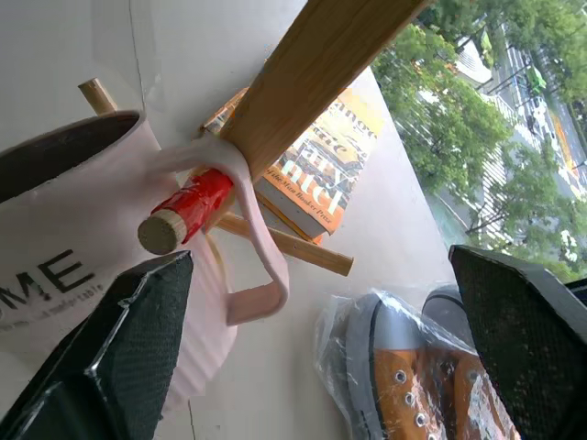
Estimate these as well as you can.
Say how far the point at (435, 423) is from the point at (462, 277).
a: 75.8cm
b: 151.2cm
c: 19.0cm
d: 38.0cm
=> c
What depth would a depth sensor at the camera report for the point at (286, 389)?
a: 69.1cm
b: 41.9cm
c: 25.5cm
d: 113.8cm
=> c
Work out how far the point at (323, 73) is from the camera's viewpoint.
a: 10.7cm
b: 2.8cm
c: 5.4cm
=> a
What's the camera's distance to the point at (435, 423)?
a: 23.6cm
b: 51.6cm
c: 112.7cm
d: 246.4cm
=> a
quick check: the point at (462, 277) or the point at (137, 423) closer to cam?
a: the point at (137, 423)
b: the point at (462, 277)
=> a
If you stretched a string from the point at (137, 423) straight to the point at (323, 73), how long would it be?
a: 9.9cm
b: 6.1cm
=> a
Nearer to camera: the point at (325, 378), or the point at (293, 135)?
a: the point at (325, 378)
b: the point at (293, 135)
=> b
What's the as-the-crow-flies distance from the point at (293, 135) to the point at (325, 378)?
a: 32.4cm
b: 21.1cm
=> b
